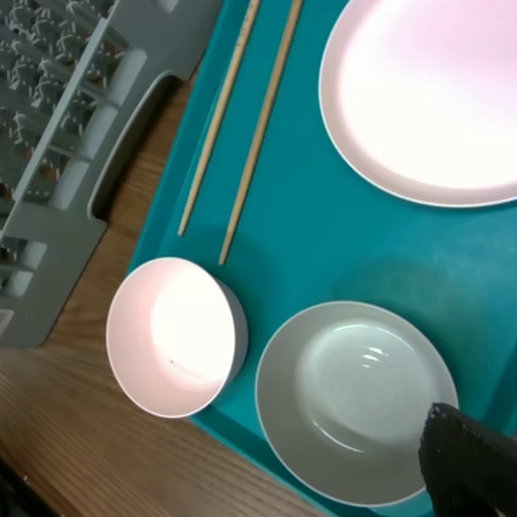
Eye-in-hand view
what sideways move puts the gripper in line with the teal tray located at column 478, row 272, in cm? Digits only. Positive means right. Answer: 18
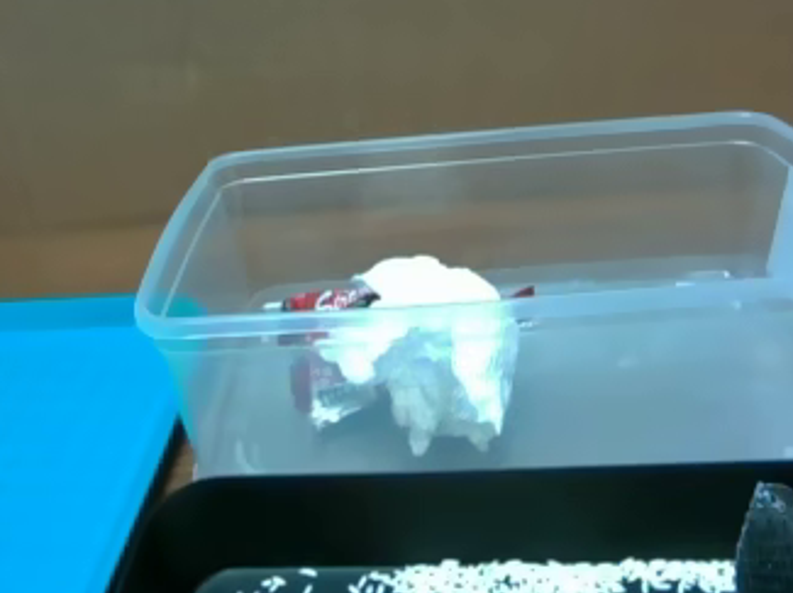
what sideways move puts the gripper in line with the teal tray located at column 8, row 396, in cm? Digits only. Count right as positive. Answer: -20
